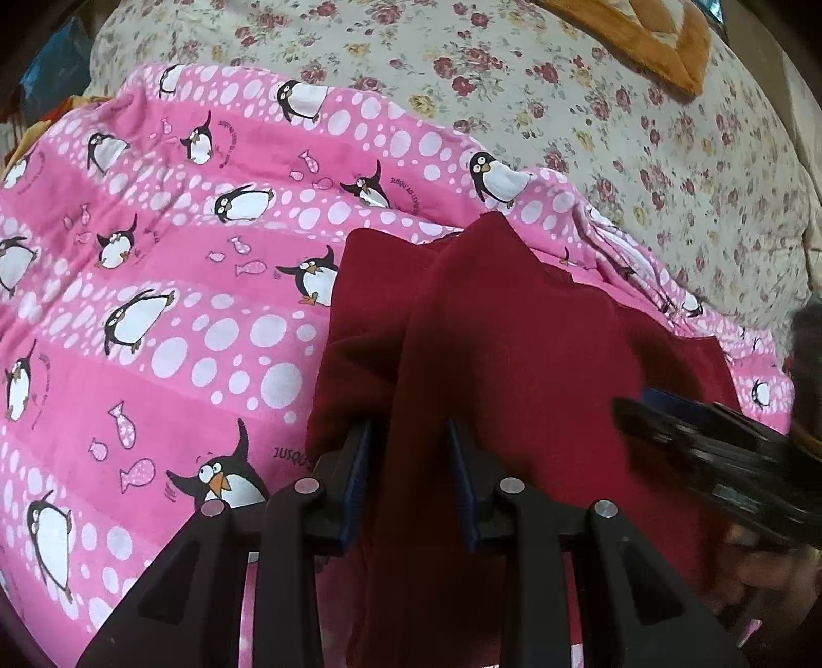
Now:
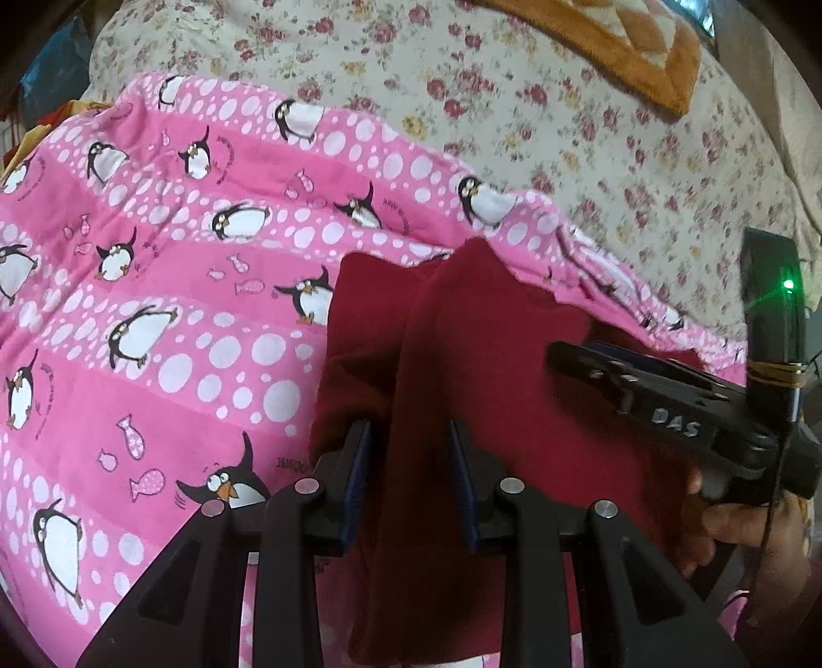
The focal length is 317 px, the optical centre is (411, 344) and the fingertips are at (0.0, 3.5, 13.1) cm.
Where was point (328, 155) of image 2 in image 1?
[332, 135]
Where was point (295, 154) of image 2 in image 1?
[299, 135]
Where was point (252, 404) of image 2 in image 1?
[249, 388]
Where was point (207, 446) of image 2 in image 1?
[201, 434]
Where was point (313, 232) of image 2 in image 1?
[318, 212]
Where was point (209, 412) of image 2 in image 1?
[204, 398]
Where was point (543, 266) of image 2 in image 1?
[560, 247]
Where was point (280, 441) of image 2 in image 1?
[278, 429]
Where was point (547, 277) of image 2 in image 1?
[564, 258]
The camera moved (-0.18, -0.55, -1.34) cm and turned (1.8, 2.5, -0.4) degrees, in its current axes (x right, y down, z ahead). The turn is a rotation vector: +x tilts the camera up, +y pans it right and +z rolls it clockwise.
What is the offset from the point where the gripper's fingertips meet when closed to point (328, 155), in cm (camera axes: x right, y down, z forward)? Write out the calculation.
Match in image 1: (332, 135)
Lens distortion: too large to triangulate
Depth ≈ 24.1 cm
Right of the camera ≈ -7.5 cm
Down from the camera ≈ -17.0 cm
Offset = (right, down, depth) - fingertips = (-7.5, -17.0, 24.1) - (0.0, 3.5, 13.1) = (-7.5, -20.5, 11.0) cm
Is that point where the fingertips would close? no
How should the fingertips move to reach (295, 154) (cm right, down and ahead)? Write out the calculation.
Match in image 1: (299, 135)
Lens distortion: too large to triangulate
Depth ≈ 23.8 cm
Right of the camera ≈ -10.6 cm
Down from the camera ≈ -17.4 cm
Offset = (right, down, depth) - fingertips = (-10.6, -17.4, 23.8) - (0.0, 3.5, 13.1) = (-10.6, -20.9, 10.7) cm
Is that point where the fingertips would close? no
